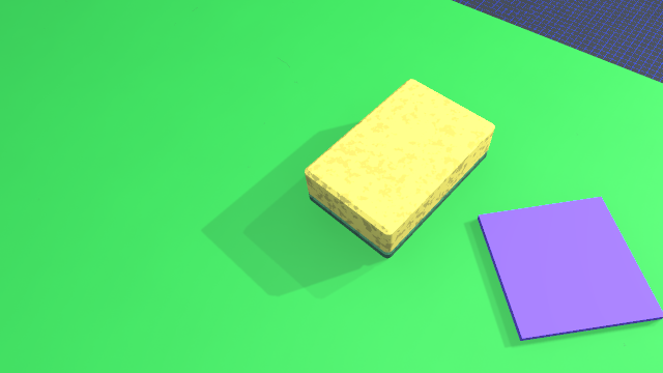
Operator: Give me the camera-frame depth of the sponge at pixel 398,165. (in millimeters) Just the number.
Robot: 270
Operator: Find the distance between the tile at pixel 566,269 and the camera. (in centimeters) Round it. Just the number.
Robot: 26
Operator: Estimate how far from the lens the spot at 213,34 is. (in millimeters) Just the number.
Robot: 390
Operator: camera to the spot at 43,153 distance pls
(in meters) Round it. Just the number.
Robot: 0.33
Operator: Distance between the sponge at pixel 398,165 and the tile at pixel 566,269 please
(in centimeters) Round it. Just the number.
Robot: 10
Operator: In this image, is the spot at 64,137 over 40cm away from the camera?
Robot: no
